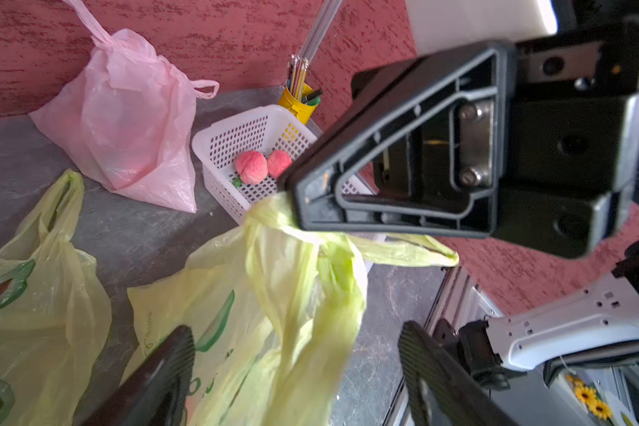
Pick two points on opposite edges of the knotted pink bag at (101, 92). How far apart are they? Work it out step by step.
Real span ~ 20.0 cm
Edges: (62, 149), (141, 35)
Apparent span = sqrt((141 - 62)**2 + (149 - 35)**2) = 139 px
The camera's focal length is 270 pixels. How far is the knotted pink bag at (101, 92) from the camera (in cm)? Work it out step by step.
Depth = focal length * real span / apparent span = 270 * 20.0 / 139 = 38.8 cm
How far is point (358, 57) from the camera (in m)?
0.78
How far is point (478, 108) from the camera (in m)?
0.09
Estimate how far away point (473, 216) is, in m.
0.10
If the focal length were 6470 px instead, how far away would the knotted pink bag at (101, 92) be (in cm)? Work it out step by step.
Depth = focal length * real span / apparent span = 6470 * 20.0 / 139 = 930.9 cm
